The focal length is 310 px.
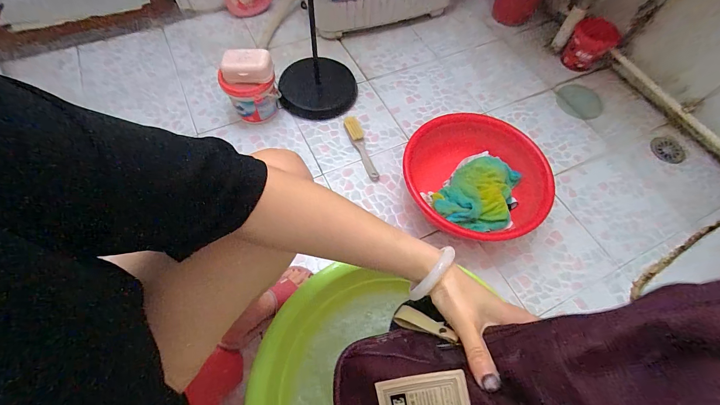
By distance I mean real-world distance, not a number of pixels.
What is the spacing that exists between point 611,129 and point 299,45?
1.12 meters

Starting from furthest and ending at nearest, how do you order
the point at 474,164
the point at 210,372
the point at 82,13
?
the point at 82,13 > the point at 474,164 > the point at 210,372

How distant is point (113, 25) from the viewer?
1.11m

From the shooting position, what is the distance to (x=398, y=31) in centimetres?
121.7

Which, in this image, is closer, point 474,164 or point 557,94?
point 474,164

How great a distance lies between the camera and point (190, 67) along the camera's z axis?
1.07m

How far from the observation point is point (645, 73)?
1020 millimetres

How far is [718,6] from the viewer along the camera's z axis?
0.86 metres

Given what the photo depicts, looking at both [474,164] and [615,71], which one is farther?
[615,71]

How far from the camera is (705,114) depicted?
3.157 ft

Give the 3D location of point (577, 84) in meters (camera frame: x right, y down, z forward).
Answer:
(0.767, -0.419, 1.106)

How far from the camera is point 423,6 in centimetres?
115.3

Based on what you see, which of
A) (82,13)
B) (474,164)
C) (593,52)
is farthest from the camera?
(82,13)

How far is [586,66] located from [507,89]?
278mm

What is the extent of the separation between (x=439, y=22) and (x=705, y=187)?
1.03m

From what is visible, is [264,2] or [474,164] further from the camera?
[264,2]

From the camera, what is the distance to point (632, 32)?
38.96 inches

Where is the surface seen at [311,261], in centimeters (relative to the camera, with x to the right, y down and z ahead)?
(-12.5, 15.2, 81.2)

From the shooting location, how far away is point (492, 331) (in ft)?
0.98

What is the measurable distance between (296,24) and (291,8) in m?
0.10

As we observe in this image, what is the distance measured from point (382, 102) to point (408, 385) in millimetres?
940

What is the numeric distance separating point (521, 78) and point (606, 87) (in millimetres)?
277

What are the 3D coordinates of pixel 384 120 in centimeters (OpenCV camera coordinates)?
(8.0, -27.1, 103.1)
